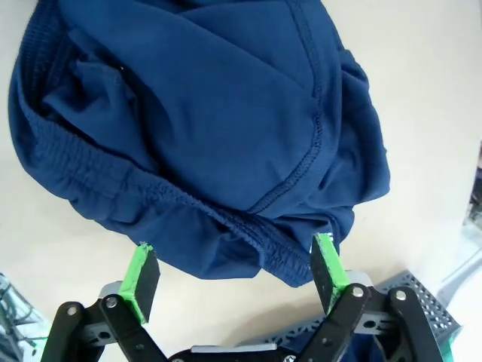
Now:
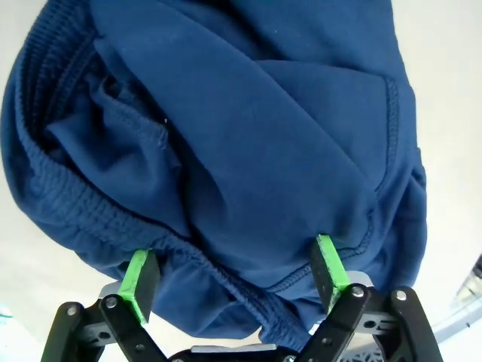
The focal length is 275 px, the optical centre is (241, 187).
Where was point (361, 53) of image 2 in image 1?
out of view
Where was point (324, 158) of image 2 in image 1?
[251, 67]
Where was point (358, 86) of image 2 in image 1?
[265, 11]
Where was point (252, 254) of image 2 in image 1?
[221, 164]
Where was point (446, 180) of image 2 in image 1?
[406, 87]
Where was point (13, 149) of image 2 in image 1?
[20, 127]
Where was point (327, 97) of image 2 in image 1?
[241, 25]
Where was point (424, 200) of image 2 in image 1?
[365, 90]
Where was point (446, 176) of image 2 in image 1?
[403, 83]
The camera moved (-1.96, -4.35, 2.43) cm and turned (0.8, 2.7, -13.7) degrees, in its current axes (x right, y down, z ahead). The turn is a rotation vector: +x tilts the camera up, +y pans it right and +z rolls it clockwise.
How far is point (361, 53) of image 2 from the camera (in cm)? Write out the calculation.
Match in image 1: out of view, so can't triangulate
Depth ≈ 9.7 cm
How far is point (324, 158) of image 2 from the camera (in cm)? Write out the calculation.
Match in image 1: (251, 67)
Lens distortion: too large to triangulate
Depth ≈ 10.3 cm
